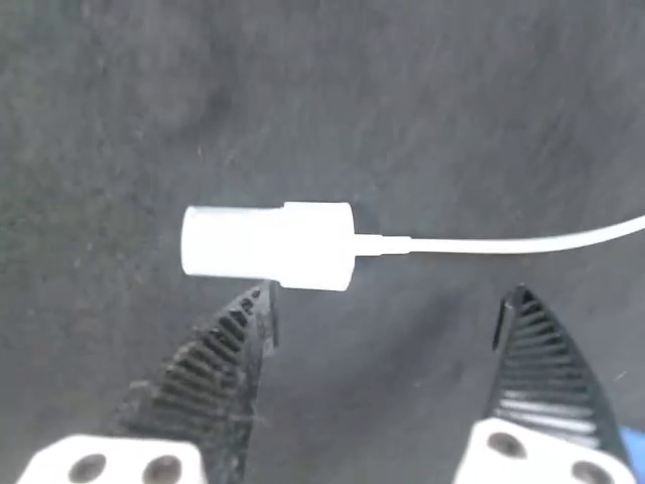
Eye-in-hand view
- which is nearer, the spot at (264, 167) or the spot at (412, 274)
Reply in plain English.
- Between the spot at (412, 274) and the spot at (264, 167), the nearer to the camera turns out to be the spot at (264, 167).
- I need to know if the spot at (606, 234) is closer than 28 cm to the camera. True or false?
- True
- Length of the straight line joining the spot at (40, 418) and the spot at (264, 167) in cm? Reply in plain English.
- The actual distance between the spot at (40, 418) and the spot at (264, 167) is close to 10.9 cm.
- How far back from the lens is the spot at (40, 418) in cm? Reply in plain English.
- The spot at (40, 418) lies at roughly 14.4 cm from the camera.
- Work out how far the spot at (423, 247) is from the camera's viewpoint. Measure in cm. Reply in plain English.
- The spot at (423, 247) lies at roughly 13.4 cm from the camera.
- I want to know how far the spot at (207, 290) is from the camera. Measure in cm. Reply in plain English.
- The camera is separated from the spot at (207, 290) by 13.2 cm.
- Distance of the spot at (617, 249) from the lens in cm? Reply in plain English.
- The z-distance from the camera to the spot at (617, 249) is 14.5 cm.
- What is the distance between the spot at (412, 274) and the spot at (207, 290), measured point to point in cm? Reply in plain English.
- The segment joining the spot at (412, 274) and the spot at (207, 290) has a length of 6.1 cm.
